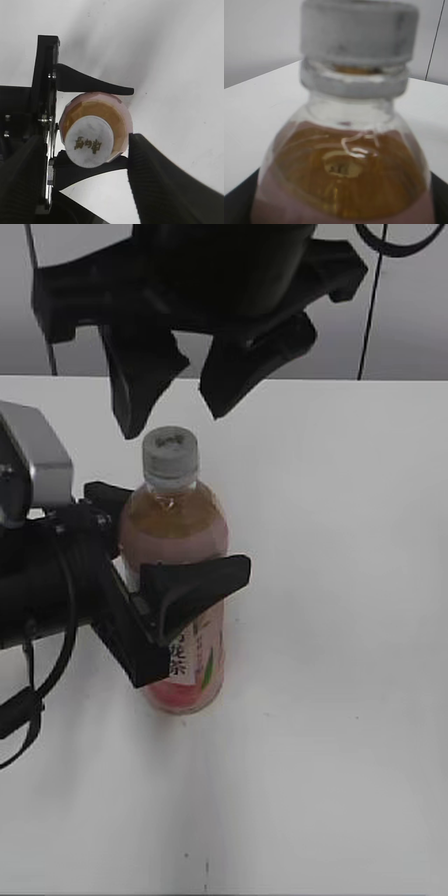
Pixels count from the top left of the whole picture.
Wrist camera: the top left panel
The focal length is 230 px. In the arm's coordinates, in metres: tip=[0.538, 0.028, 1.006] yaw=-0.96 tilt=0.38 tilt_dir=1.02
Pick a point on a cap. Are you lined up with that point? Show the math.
Cap: pixel (89, 144)
Spot straight below the gripper: (88, 146)
Error right in the image ≈ 0.001 m
Error up in the image ≈ 0.001 m
Image right, in the arm's axes = (cos(yaw), sin(yaw)) = (cos(-0.96), sin(-0.96)) = (0.574, -0.819)
Image up, in the arm's axes = (-sin(yaw), cos(yaw)) = (0.819, 0.574)
Move = error right × image right + error up × image up = 0.001 × (0.574, -0.819) + 0.001 × (0.819, 0.574) = (0.001, 0.000) m
New position = tip + move = (0.538, 0.028) + (0.001, 0.000) = (0.539, 0.028) m
Length of the move = √(0.001² + 0.000²) = 0.001 m
Lined up (within 0.02 m)? 0.001 < 0.02, so yes
